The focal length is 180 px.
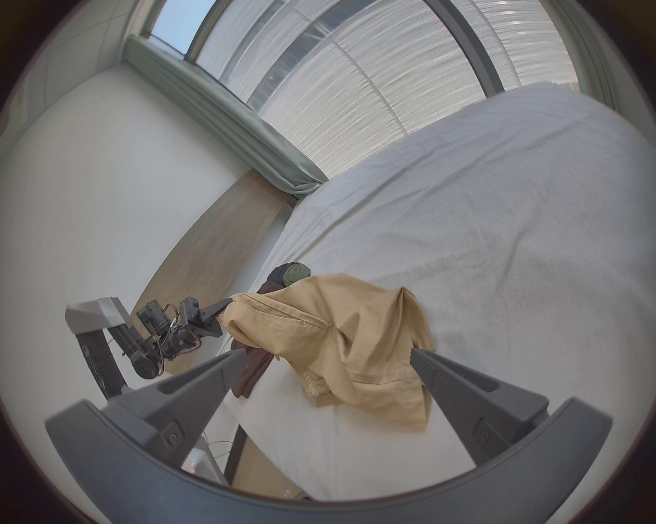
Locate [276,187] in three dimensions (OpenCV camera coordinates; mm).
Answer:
(-422, -604, 1344)

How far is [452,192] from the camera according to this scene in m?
0.366

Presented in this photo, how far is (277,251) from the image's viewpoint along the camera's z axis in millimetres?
1010

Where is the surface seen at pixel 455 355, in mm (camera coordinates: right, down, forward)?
(180, 132, 197)

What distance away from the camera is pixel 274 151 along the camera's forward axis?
1121mm

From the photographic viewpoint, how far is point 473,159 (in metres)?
0.368

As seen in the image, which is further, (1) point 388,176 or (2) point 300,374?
(1) point 388,176

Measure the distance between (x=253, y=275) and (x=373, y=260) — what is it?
886 mm

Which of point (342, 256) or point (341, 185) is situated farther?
point (341, 185)

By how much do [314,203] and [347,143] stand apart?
51.9cm

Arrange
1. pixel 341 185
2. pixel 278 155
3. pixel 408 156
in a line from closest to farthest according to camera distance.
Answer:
pixel 408 156 → pixel 341 185 → pixel 278 155

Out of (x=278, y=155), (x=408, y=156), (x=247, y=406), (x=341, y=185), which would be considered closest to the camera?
(x=247, y=406)

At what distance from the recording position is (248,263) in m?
1.085

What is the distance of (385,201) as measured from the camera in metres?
0.552

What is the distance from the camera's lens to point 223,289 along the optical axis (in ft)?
2.983

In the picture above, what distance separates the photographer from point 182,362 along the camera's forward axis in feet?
2.113

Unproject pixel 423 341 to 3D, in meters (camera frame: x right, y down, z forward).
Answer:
(0.127, 0.106, 0.204)

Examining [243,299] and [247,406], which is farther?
[247,406]

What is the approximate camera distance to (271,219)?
1.249 meters

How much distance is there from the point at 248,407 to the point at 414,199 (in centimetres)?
77.9

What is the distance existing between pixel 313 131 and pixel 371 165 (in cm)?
57.6

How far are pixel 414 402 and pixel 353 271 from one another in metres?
0.328

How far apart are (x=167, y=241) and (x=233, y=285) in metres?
0.463
